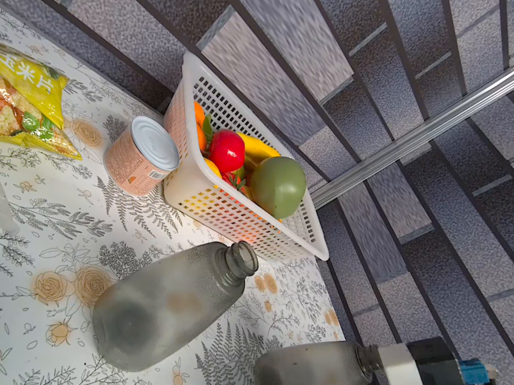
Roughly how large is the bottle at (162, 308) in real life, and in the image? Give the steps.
True span ≈ 15.5 cm
Endpoints: (98, 343), (257, 257)
Span in the image = √((257 - 98)² + (343 - 257)²) = 181 px
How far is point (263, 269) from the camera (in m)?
0.589
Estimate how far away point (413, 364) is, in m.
0.209
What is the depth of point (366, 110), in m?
0.721
